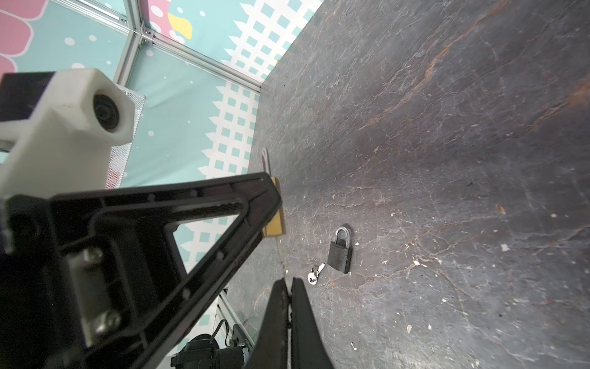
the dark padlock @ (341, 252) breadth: 3.0 cm.
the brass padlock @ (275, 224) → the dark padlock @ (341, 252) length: 19.9 cm.
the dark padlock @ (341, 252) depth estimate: 26.1 cm.
